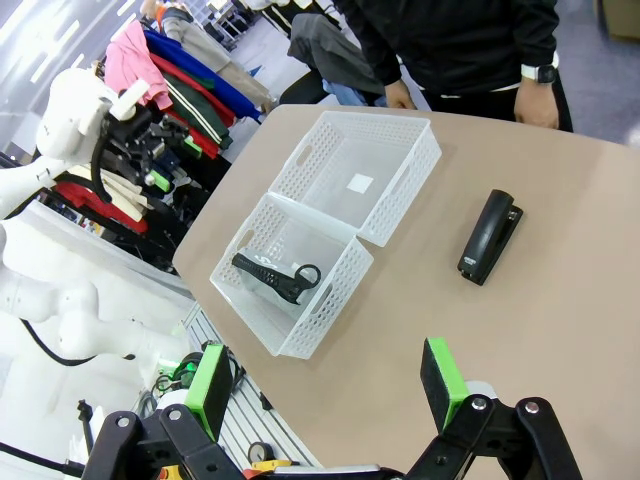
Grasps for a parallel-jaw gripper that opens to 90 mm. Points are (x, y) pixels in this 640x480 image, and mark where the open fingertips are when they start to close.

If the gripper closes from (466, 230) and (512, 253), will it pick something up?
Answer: Yes

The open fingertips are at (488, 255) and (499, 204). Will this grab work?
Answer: No

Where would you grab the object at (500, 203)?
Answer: [[466, 237], [516, 238]]

